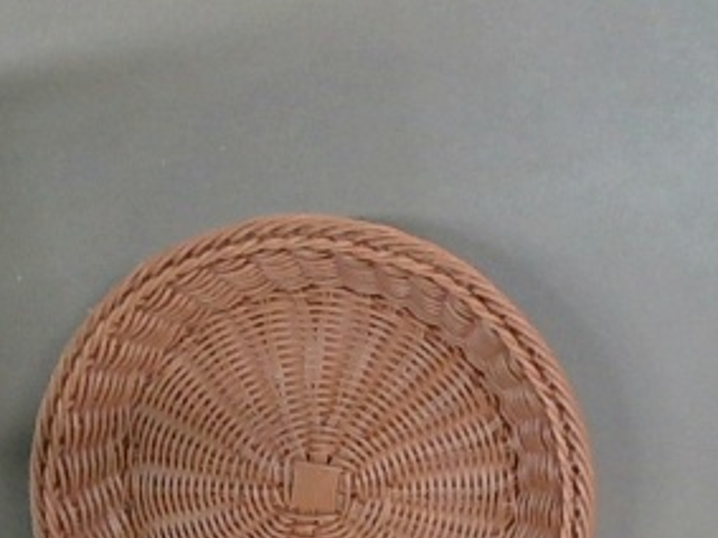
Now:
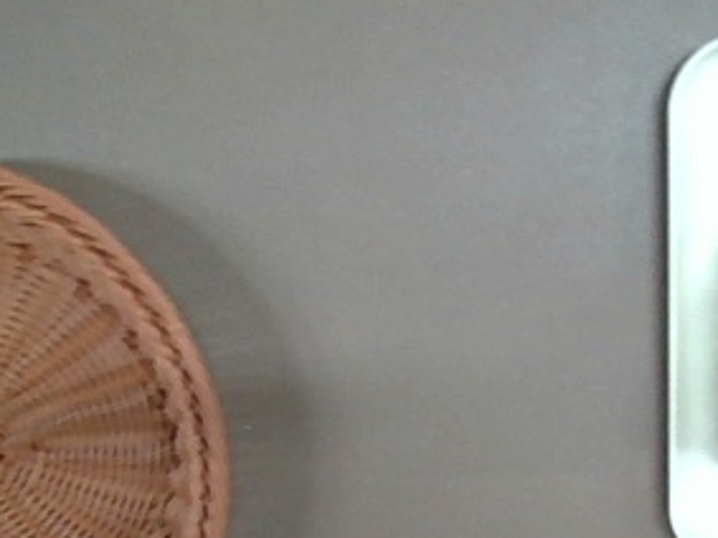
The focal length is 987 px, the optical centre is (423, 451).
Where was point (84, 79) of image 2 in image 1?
[429, 138]
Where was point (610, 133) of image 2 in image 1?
out of view
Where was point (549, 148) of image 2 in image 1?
out of view
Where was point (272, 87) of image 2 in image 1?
[605, 137]
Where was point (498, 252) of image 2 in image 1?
out of view
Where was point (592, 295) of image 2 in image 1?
out of view
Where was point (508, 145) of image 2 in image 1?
out of view
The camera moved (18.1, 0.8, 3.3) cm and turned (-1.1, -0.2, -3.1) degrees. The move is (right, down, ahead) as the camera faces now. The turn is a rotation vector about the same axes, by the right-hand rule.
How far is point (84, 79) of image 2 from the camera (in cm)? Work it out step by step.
Same point in image 1: (429, 138)
Lens distortion: small
With the camera's turn undone = (429, 138) rotated by (1.1, 0.2, 3.1) degrees = (450, 118)
Disparity in x = 450 - 84 = 366 px
Pixels from centre = 450 - 423 = 27 px
Depth = (focal length * move right - pixels from centre * move ahead) / disparity = (987 * 18.1 - 27 * 3.3) / 366 = (17864.7 - 89.1) / 366 = 17775.6 / 366 = 48.6 cm
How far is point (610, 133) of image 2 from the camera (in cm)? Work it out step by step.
Same point in image 1: out of view, so can't triangulate
Estimated depth ~ 48.4 cm
